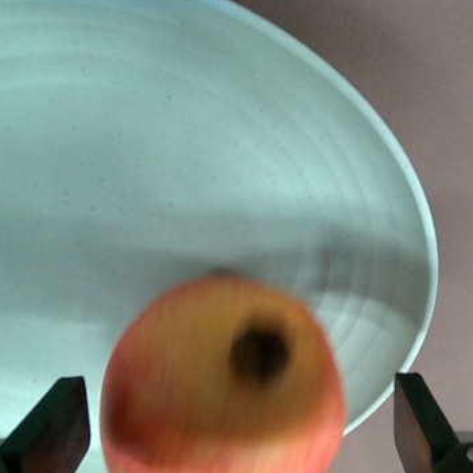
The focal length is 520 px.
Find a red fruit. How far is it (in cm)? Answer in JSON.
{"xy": [225, 398], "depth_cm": 14.6}
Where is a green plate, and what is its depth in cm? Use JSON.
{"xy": [19, 181], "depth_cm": 15.9}
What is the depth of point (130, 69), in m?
0.142
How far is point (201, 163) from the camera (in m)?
0.160
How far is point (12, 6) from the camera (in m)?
0.125
